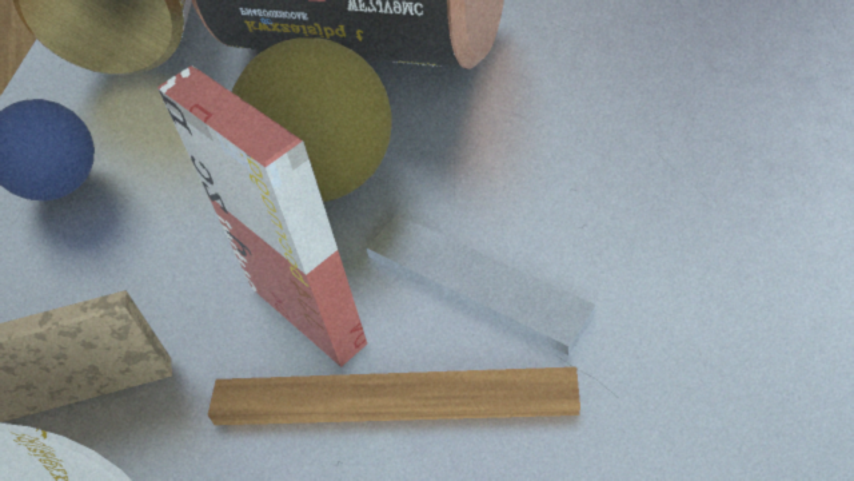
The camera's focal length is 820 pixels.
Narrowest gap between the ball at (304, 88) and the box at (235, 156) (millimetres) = 16
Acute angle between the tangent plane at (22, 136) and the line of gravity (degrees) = 55
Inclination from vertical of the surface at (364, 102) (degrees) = 29
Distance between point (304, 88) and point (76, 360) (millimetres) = 103
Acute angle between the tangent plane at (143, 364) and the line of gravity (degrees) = 0
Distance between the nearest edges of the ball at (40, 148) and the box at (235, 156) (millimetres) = 82
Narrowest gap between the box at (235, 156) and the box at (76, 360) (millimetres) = 33
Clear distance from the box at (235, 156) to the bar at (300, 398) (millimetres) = 6
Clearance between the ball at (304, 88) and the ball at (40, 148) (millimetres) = 58
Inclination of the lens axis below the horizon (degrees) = 49
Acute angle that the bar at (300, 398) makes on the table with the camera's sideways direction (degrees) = 2
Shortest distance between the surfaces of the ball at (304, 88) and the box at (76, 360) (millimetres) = 58
